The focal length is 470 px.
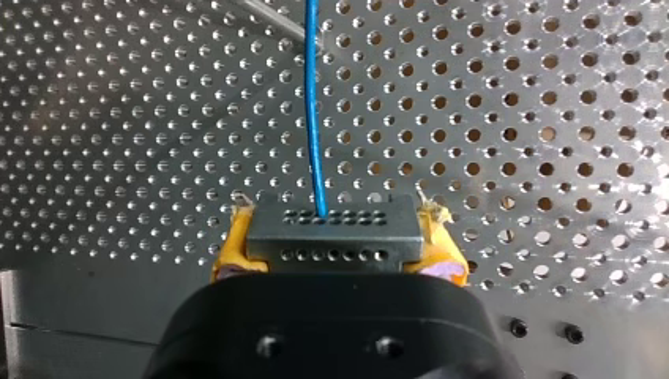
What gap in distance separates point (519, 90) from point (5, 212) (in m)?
0.447

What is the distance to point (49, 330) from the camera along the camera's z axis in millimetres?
431

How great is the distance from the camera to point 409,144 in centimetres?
31.4

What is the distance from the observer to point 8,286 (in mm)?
437

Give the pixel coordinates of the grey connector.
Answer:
[332, 226]

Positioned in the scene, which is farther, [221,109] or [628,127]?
[221,109]

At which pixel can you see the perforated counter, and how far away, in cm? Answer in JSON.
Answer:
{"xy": [119, 119], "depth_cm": 38.7}

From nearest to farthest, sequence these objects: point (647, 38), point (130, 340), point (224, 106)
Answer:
point (647, 38), point (224, 106), point (130, 340)

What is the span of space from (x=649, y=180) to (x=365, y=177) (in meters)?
0.168

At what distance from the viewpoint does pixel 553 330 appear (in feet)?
0.972

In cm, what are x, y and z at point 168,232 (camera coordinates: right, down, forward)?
(-13.5, 2.4, 38.2)

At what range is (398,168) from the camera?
0.318 meters

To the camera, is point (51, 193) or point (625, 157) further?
point (51, 193)

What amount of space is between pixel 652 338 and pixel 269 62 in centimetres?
30.3

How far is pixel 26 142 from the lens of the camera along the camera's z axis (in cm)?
42.0

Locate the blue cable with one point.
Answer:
(313,103)

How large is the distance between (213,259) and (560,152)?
0.840 feet

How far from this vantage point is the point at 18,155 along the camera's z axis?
0.423m

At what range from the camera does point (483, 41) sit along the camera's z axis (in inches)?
11.57

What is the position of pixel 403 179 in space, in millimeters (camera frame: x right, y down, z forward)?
(45, -16, 318)
